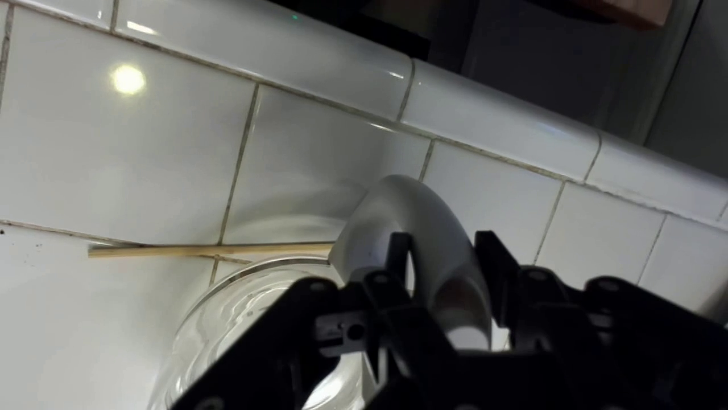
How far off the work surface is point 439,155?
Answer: About 0.0 cm.
